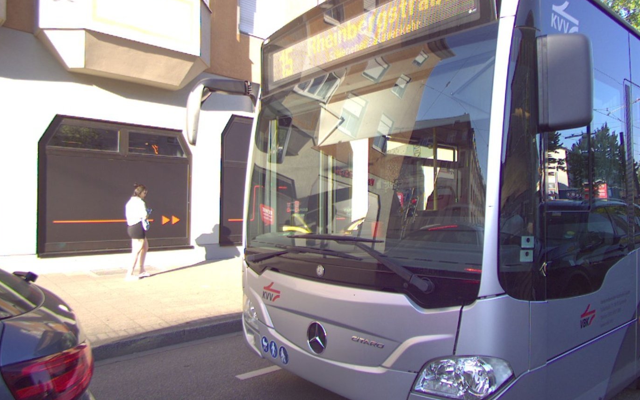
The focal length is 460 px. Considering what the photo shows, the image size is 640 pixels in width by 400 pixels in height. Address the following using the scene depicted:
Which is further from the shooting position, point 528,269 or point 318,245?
point 528,269

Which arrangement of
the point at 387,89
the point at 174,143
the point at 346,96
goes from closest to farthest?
1. the point at 387,89
2. the point at 346,96
3. the point at 174,143

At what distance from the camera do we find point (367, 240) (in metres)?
3.07

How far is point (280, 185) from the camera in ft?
13.3

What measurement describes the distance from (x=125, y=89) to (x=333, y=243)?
7461 millimetres

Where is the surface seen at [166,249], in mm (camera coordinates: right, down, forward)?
(-3206, 1003, 9636)

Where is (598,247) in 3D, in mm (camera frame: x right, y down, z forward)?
(1745, 285, 2942)

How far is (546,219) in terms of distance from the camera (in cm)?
236

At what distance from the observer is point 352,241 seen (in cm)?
339

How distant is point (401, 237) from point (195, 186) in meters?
7.50

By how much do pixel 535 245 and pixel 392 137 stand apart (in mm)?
1313

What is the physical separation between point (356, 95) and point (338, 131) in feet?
0.96

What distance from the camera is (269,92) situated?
157 inches

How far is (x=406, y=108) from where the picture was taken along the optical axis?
118 inches

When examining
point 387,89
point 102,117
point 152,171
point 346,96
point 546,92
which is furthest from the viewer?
point 152,171

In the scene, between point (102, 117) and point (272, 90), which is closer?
point (272, 90)

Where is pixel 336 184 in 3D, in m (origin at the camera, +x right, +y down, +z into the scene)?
(0.17, -0.15, 4.75)

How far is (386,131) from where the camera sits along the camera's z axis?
3.05 m

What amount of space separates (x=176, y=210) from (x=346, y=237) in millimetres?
7226

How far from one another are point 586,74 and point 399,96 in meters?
1.08

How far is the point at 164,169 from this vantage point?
964 cm

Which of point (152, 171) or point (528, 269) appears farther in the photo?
point (152, 171)

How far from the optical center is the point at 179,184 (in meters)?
9.86
